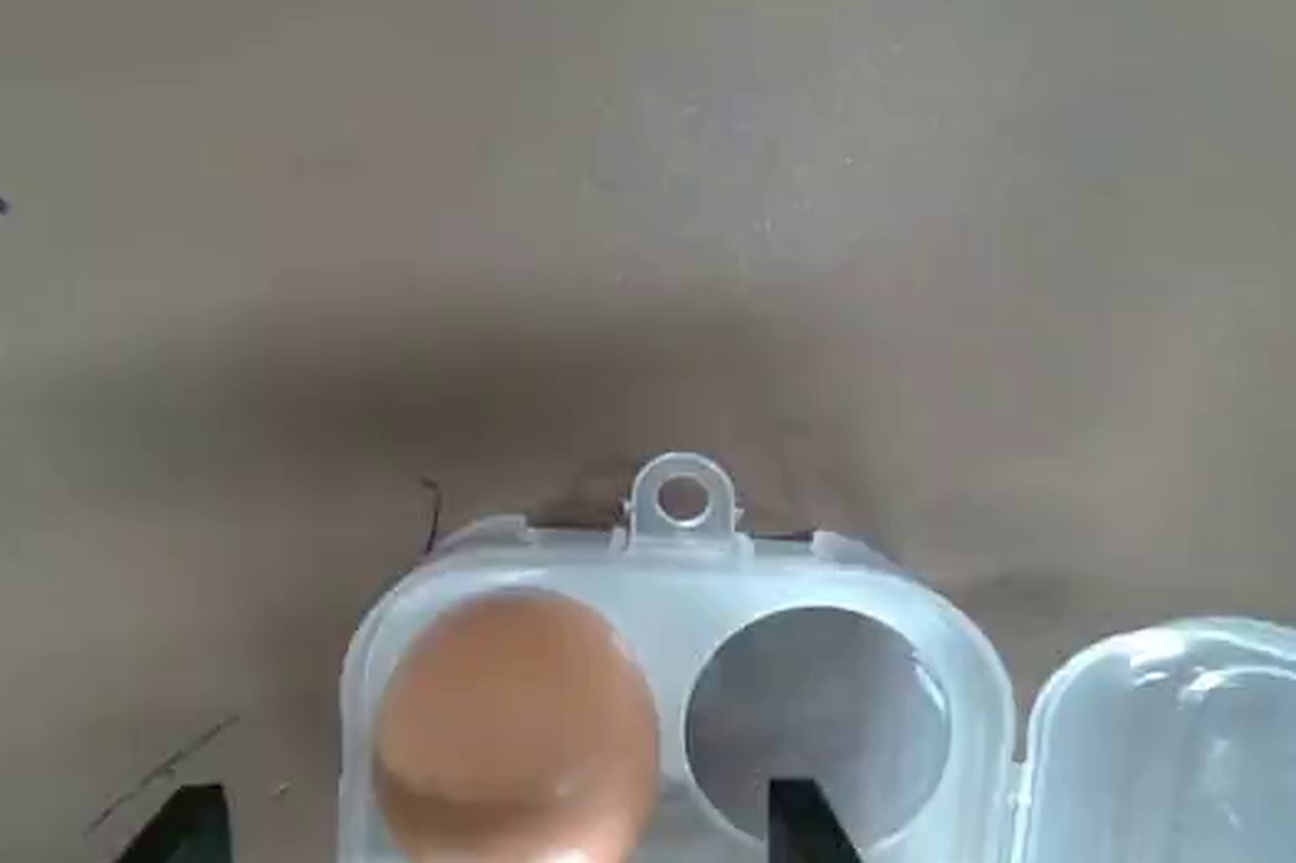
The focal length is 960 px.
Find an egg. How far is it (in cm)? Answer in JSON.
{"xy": [515, 723], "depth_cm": 13.1}
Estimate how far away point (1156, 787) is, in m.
0.14
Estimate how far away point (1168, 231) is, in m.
0.16
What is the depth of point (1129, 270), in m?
0.16
